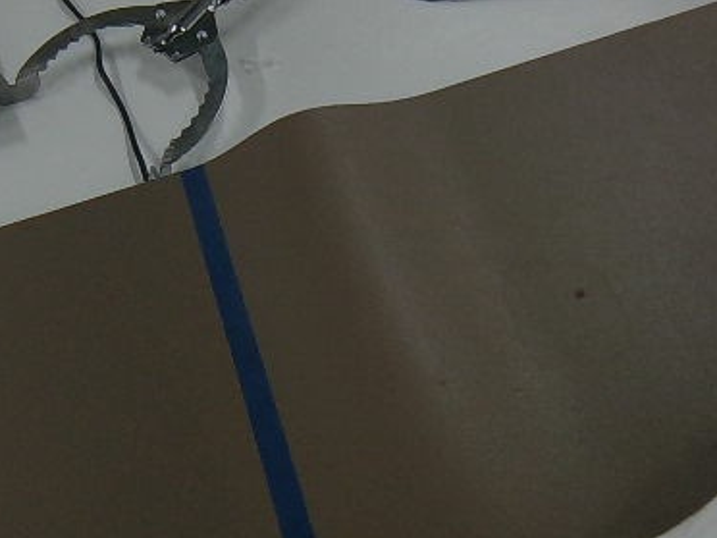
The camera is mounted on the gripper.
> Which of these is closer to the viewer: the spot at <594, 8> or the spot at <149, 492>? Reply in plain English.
The spot at <149, 492> is closest.
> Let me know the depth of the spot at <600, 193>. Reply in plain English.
The camera is 346 mm from the spot at <600, 193>.
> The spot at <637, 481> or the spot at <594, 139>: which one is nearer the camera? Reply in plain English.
The spot at <637, 481> is nearer the lens.
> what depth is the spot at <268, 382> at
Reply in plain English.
Estimated at 315 mm.
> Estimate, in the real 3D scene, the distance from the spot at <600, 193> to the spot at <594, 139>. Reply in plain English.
Roughly 27 mm.
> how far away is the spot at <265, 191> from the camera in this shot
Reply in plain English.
Depth: 363 mm.
